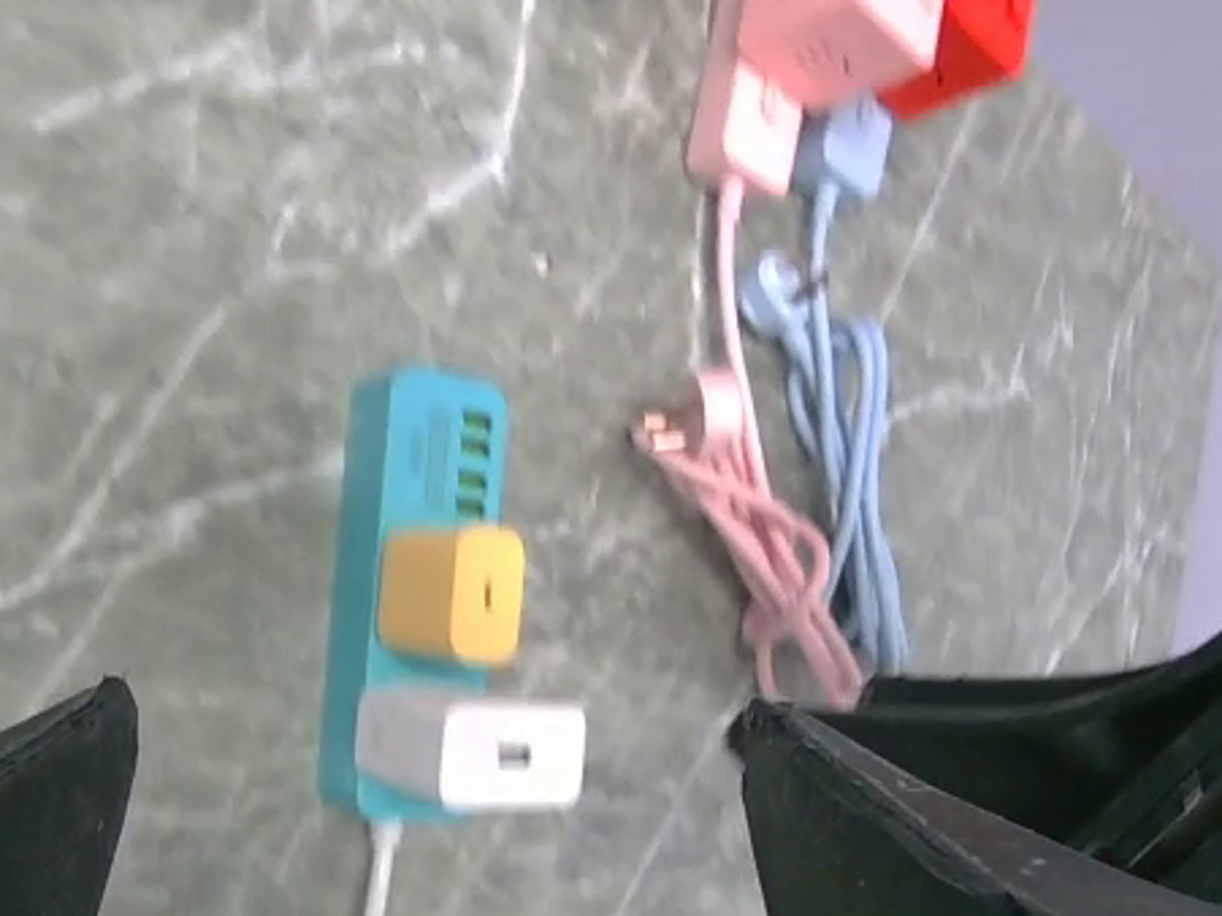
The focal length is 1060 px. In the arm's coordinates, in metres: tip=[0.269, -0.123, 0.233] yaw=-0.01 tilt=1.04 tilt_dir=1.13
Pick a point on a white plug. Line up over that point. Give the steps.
White plug: pixel (461, 749)
Spot straight below the gripper: (48, 656)
Offset right in the picture ≈ 0.097 m
Offset up in the picture ≈ -0.025 m
Picture right, in the arm's axes = (cos(yaw), sin(yaw)) = (cos(-0.01), sin(-0.01)) = (1.000, -0.010)
Picture up, in the arm's axes = (-sin(yaw), cos(yaw)) = (0.010, 1.000)
Move = offset right * picture right + offset up * picture up = 0.097 * (1.000, -0.010) + (-0.025) * (0.010, 1.000) = (0.097, -0.026) m
New position = tip + move = (0.269, -0.123) + (0.097, -0.026) = (0.366, -0.149) m
Distance to move = sqrt(0.097^2 + (-0.026)^2) = 0.100 m
Lined up before moving (within 0.02 m)? 0.100 >= 0.02, so no
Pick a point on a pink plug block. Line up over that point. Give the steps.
Pink plug block: pixel (841, 9)
Spot straight below the gripper: (48, 656)
Offset right in the picture ≈ 0.273 m
Offset up in the picture ≈ 0.257 m
Picture right, in the arm's axes = (cos(yaw), sin(yaw)) = (cos(-0.01), sin(-0.01)) = (1.000, -0.010)
Picture up, in the arm's axes = (-sin(yaw), cos(yaw)) = (0.010, 1.000)
Move = offset right * picture right + offset up * picture up = 0.273 * (1.000, -0.010) + 0.257 * (0.010, 1.000) = (0.276, 0.254) m
New position = tip + move = (0.269, -0.123) + (0.276, 0.254) = (0.545, 0.131) m
Distance to move = sqrt(0.276^2 + 0.254^2) = 0.375 m
Lined up before moving (within 0.02 m)? 0.375 >= 0.02, so no
